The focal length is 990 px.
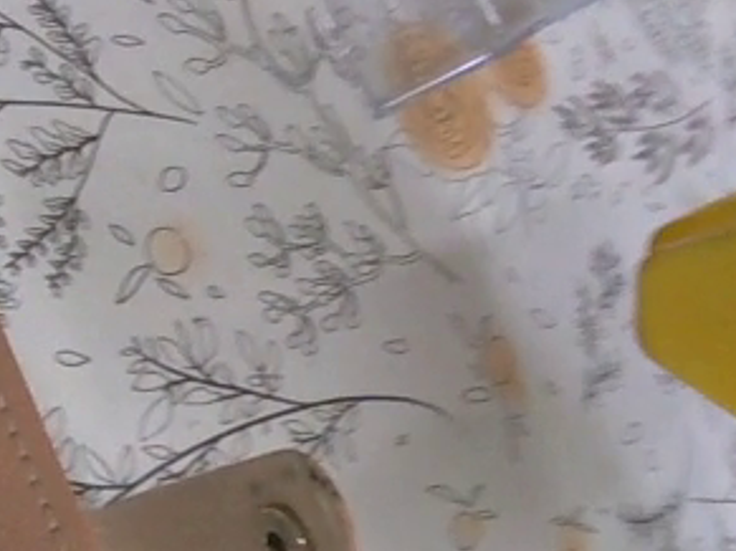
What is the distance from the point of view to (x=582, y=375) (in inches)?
10.23

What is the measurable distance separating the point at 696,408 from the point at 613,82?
0.104m

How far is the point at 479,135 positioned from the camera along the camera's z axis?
25.2 cm

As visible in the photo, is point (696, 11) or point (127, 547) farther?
point (696, 11)

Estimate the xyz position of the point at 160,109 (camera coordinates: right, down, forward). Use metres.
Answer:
(-0.038, -0.030, 0.177)

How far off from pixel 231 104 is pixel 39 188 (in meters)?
0.048

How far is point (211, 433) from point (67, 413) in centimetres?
2.8

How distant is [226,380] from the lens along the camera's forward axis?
174 millimetres

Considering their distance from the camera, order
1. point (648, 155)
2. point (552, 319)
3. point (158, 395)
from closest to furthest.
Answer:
1. point (158, 395)
2. point (552, 319)
3. point (648, 155)

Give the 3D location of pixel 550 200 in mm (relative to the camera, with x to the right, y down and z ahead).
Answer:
(49, -20, 269)

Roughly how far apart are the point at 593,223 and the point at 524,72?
0.047m

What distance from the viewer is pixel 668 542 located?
0.892 ft

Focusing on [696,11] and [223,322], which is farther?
[696,11]

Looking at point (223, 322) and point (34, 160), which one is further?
point (223, 322)

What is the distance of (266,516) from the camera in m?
0.124

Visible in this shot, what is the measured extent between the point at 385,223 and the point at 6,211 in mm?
90

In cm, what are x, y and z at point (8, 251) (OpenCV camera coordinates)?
(-5.5, -0.4, 14.8)

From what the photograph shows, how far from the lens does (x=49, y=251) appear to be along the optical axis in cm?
15.3

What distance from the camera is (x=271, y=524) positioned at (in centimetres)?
12.4

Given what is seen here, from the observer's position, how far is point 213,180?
7.19 inches

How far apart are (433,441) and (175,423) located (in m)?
0.066

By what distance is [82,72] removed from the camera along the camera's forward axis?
0.166 metres

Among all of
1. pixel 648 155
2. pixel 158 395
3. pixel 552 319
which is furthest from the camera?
pixel 648 155
